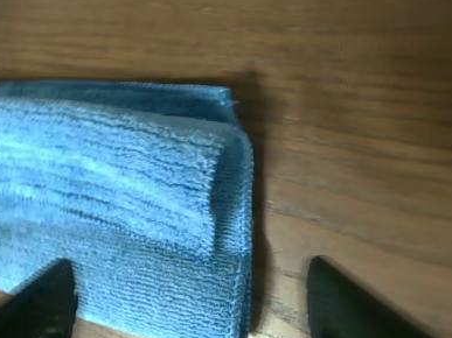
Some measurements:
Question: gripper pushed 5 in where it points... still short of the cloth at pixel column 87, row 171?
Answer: No.

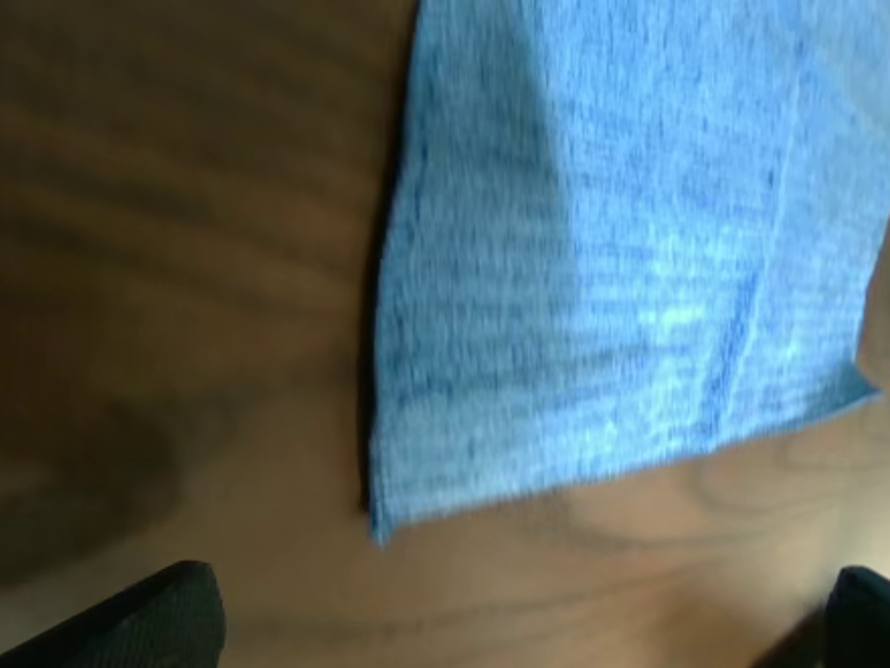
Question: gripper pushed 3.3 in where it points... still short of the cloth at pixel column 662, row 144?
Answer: Yes.

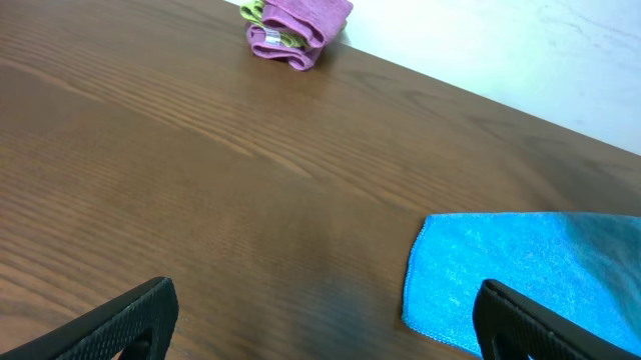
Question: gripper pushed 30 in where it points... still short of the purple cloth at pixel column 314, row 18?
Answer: No.

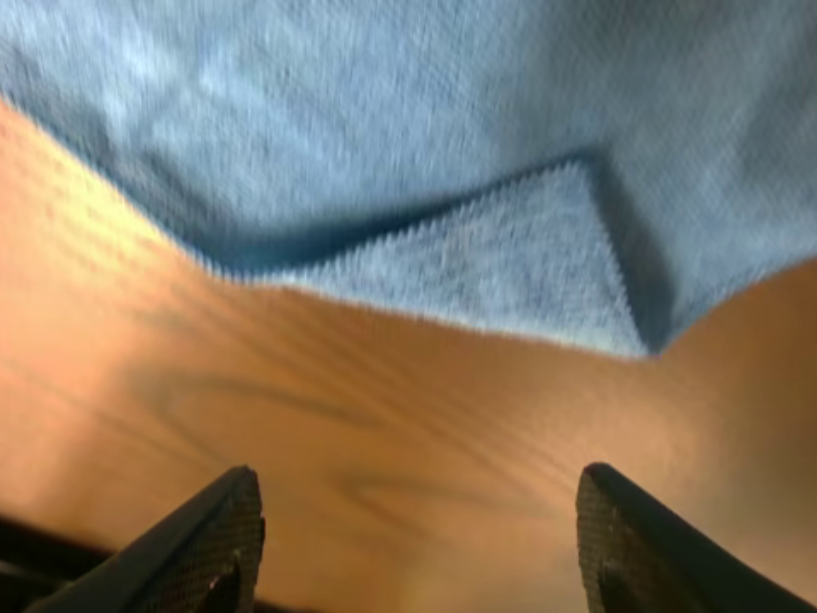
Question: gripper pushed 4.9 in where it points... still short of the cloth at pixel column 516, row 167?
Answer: No.

